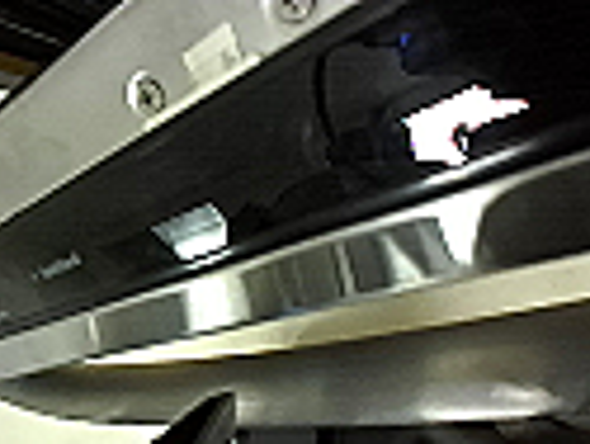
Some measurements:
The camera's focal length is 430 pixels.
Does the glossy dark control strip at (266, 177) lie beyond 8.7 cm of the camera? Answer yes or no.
Yes
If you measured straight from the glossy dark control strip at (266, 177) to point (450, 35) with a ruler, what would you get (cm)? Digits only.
6.8
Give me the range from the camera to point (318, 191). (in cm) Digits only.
13.8
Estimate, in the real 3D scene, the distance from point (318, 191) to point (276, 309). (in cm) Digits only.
5.0
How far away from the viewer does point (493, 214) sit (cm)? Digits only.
11.8
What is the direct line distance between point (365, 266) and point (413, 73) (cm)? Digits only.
6.1
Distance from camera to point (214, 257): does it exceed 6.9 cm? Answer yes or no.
Yes
